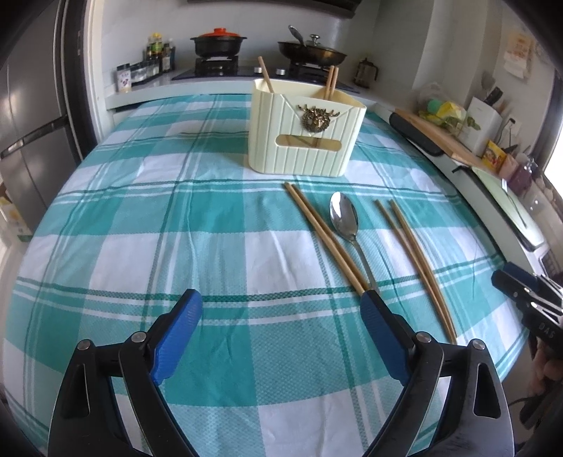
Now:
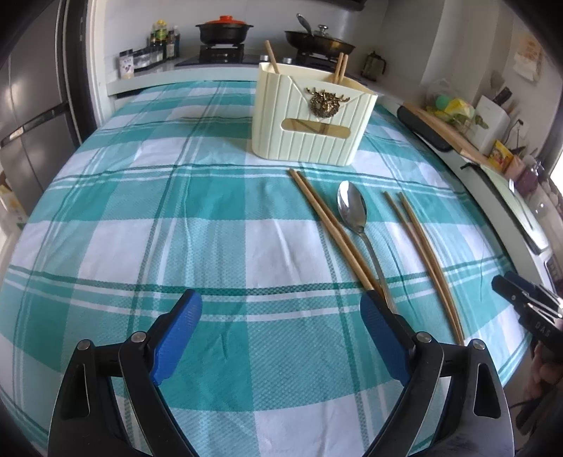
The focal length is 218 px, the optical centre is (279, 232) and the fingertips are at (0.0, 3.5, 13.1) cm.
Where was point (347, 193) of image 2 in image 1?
[339, 204]
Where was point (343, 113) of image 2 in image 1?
[334, 127]
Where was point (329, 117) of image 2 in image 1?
[321, 131]
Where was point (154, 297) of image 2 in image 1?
[163, 305]
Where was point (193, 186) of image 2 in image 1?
[194, 202]
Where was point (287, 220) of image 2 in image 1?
[283, 232]
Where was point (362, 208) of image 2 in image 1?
[353, 217]
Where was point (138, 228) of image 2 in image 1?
[145, 242]
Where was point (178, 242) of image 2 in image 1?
[184, 254]
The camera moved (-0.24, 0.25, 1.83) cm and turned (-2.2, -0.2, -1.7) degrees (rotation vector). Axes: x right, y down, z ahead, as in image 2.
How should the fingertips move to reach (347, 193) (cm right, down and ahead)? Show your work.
In image 1: (339, 204)
Lens distortion: small
Without the rotation = (339, 204) rotated by (2.2, 0.2, 1.7) degrees = (341, 197)
Parallax in x = 341 − 347 = -6 px, too small to triangulate
Depth ≈ 24.3 cm
Right of the camera ≈ 7.9 cm
Down from the camera ≈ -4.6 cm
Offset = (right, down, depth) − fingertips = (7.9, -4.6, 24.3) − (0.0, 3.5, 13.1) = (7.9, -8.1, 11.2) cm
If I closed now, would that point be between the fingertips? no
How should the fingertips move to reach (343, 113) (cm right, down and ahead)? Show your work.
In image 1: (334, 127)
Lens distortion: too large to triangulate
Depth ≈ 24.4 cm
Right of the camera ≈ 8.4 cm
Down from the camera ≈ -15.5 cm
Offset = (right, down, depth) − fingertips = (8.4, -15.5, 24.4) − (0.0, 3.5, 13.1) = (8.4, -19.0, 11.3) cm
If I closed now, would that point be between the fingertips? no
